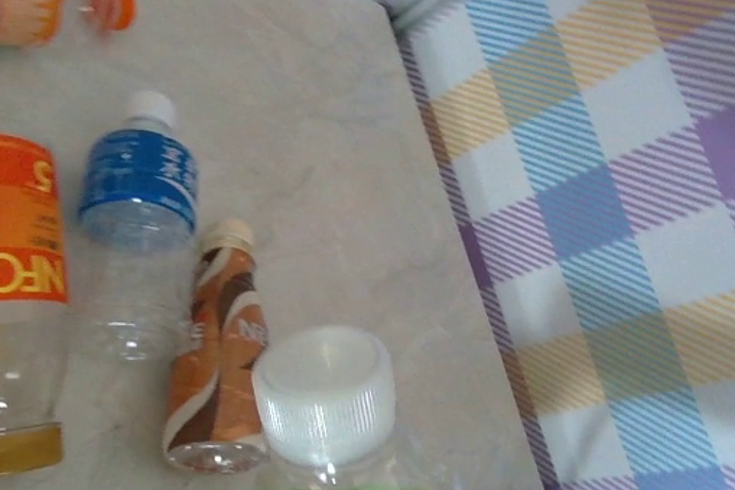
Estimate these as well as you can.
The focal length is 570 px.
the blue-labelled bottle at x=137, y=220 width across: 2.5 inches
the blue-labelled bottle at x=137, y=220 overall length: 6.4 inches
depth reading for the blue-labelled bottle at x=137, y=220: 12.1 inches
